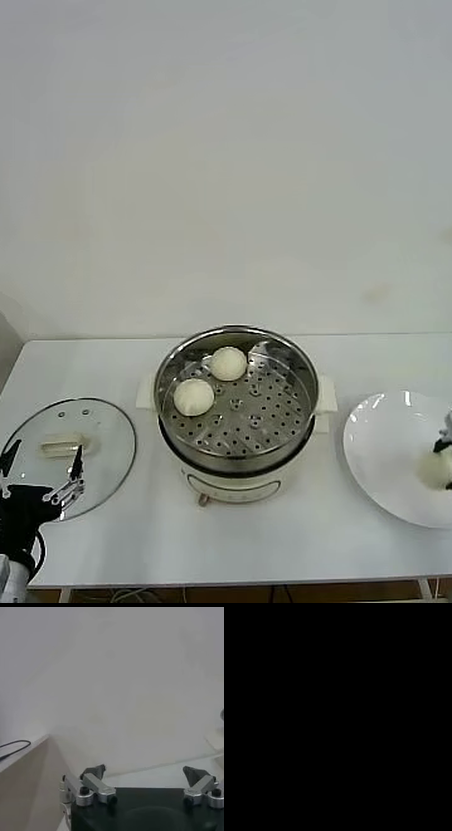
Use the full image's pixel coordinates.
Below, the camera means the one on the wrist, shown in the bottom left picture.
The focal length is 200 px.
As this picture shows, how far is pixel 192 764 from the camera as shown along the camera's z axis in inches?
24.31

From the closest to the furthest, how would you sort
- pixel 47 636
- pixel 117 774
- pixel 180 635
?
pixel 180 635, pixel 47 636, pixel 117 774

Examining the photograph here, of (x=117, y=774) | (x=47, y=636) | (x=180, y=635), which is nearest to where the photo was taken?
(x=180, y=635)

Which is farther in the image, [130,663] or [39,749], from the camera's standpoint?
[39,749]

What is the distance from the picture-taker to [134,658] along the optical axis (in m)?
0.607

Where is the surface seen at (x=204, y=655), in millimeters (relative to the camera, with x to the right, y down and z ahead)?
(280, -193, 577)

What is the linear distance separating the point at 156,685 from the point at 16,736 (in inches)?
19.56

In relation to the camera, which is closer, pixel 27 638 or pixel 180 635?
pixel 180 635

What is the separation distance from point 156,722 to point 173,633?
276mm

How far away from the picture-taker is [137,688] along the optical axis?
62.7cm

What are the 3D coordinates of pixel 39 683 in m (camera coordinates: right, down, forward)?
(-0.225, -0.110, 0.666)

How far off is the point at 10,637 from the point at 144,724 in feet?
1.597

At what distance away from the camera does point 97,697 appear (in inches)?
25.59

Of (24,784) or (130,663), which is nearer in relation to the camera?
(130,663)

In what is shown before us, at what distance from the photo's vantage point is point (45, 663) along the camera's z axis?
649mm

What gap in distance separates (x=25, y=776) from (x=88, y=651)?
485mm

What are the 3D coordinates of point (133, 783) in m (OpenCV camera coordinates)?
(0.067, 0.203, 0.622)

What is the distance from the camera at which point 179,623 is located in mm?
568

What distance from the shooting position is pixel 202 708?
0.612m

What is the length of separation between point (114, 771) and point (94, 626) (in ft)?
1.533

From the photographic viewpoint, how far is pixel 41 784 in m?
0.744

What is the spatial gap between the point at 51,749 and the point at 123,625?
1.518 feet

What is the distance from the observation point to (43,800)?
75.6 centimetres
